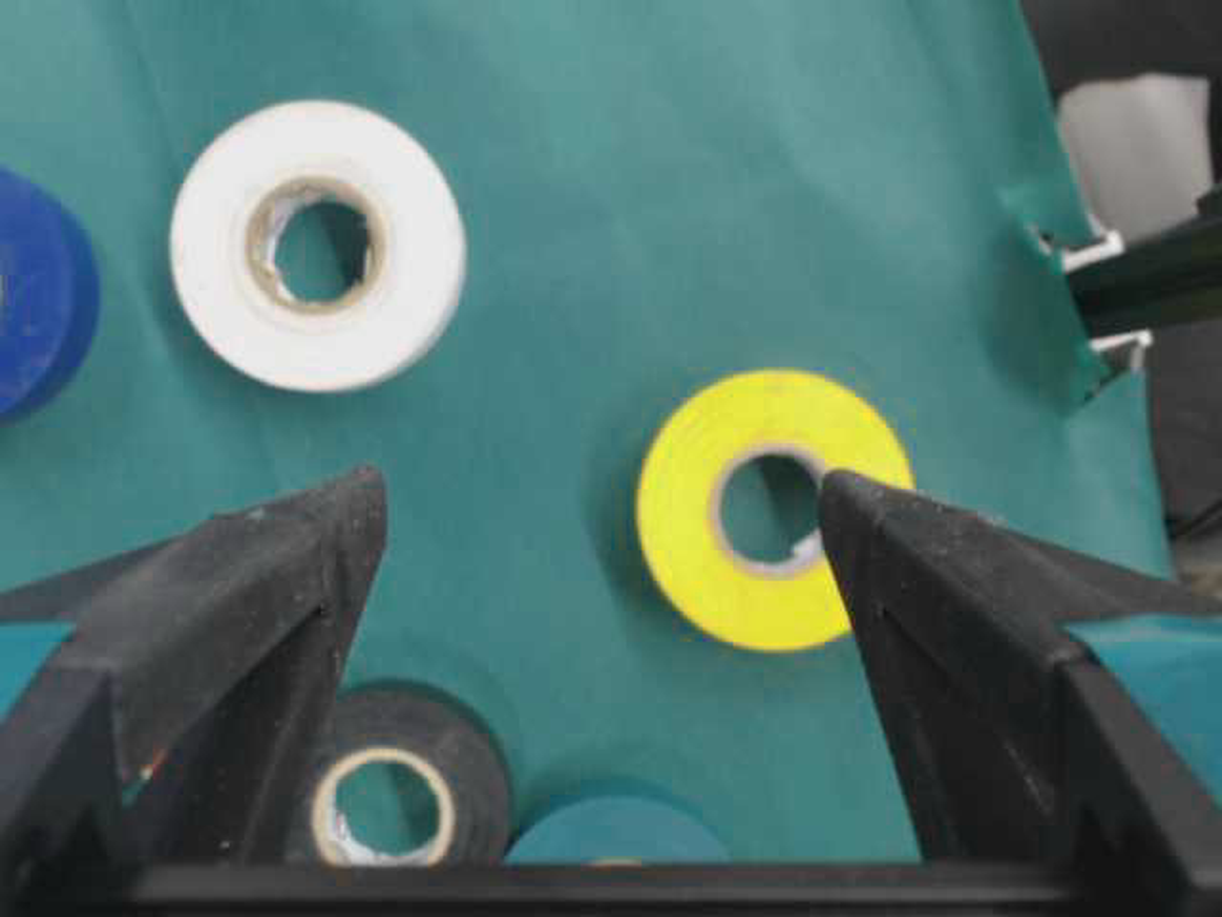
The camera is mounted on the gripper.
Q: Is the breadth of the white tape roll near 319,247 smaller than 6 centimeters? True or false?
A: false
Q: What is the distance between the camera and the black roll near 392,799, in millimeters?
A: The camera is 338 millimeters from the black roll near 392,799.
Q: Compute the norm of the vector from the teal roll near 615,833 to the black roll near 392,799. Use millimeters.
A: About 64 millimeters apart.
